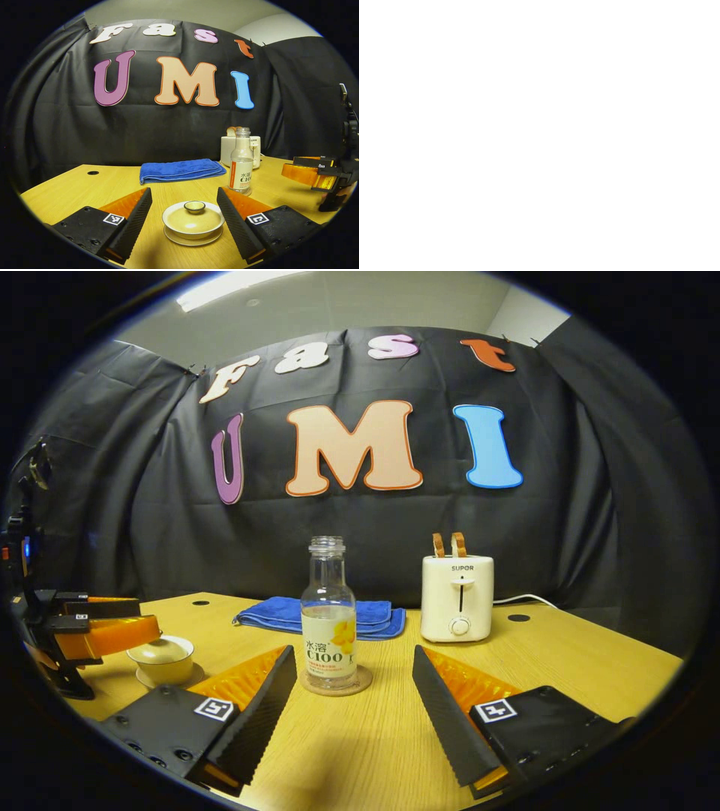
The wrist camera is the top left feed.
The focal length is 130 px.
Prompt: How much distance separates the camera from the cream teacup at (193, 221)?
Response: It's about 113 mm away.

Prompt: What is the depth value of the bottle at (241, 167)?
Response: Looks like 247 mm.

Prompt: Depth of the spot at pixel (105, 86) from the viewer?
Response: 522 mm or so.

Prompt: what depth is the spot at pixel (160, 164) at
Response: Close to 558 mm.

Prompt: Can you tell me whether the spot at pixel (161, 127) or the spot at pixel (160, 172) is closer to the camera?
Response: Should be the spot at pixel (160, 172).

Prompt: Distance of the spot at pixel (123, 167) from the lens?
Response: About 563 mm from the camera.

Prompt: How much distance separates the camera from the spot at pixel (115, 120)?
Response: Approximately 567 mm.

Prompt: From this vantage point, how far off is the spot at pixel (102, 126)?
Response: Close to 556 mm.

